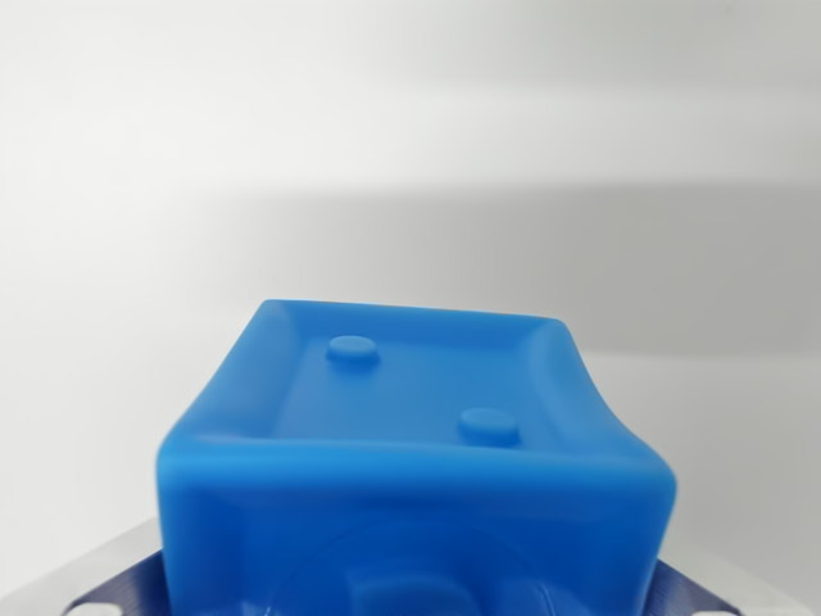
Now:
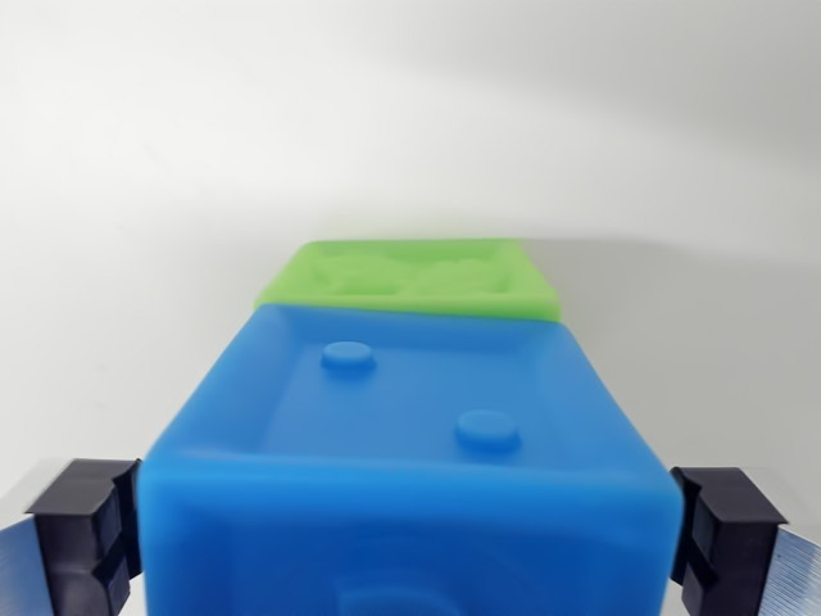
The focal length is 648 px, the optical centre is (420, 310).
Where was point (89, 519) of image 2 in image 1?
out of view
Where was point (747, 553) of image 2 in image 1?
out of view
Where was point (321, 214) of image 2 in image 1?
out of view
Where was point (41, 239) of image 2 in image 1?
out of view
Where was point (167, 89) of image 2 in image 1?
out of view
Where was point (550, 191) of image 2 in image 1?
out of view
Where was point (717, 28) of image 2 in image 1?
out of view
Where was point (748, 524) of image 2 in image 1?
out of view
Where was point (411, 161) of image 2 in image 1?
out of view
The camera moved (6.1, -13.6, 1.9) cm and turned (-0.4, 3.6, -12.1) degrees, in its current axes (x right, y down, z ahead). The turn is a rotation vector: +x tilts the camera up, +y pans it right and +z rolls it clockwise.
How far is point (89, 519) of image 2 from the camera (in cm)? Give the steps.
Match in image 1: out of view, so can't triangulate
Depth by eye ≈ 9.1 cm
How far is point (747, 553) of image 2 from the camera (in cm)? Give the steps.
Match in image 1: out of view, so can't triangulate
Depth by eye ≈ 9.4 cm
